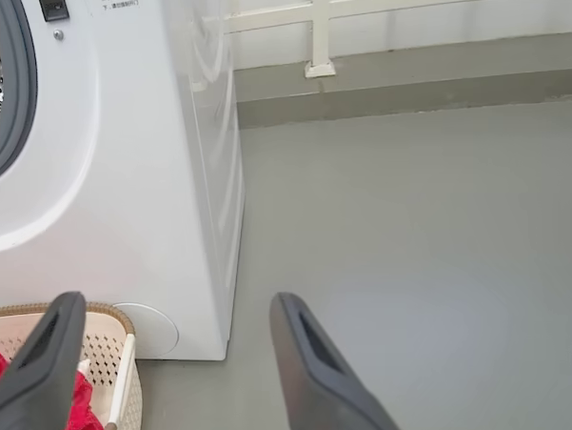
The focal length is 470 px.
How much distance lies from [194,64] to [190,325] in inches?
11.98

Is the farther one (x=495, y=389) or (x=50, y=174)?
(x=495, y=389)

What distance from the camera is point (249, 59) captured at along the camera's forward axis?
1.311 metres

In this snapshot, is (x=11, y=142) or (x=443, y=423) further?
(x=443, y=423)

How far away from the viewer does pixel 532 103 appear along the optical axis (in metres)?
1.220

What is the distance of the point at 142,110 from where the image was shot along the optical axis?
404 millimetres

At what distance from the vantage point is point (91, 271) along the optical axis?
0.510 m

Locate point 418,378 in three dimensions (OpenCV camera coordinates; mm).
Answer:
(151, 193, 599)

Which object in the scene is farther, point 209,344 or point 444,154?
point 444,154

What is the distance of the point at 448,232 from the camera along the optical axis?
32.85 inches

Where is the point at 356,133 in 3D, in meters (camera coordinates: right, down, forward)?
(0.152, -0.181, 1.144)

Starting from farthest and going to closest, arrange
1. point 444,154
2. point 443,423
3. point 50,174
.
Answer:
1. point 444,154
2. point 443,423
3. point 50,174

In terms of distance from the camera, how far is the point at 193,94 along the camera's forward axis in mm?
455

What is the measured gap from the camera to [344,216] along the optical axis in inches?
34.87

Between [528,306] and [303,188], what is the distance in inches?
16.71

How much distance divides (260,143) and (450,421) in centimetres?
73.8

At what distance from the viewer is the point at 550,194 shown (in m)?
0.905

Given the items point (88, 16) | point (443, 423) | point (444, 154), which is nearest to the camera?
point (88, 16)

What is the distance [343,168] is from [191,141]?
612 mm

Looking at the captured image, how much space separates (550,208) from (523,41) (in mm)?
677

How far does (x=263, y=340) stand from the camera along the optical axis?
25.29 inches

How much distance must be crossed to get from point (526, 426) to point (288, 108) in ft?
2.782

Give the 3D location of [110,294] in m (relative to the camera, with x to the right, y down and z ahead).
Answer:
(-0.207, 0.097, 0.530)
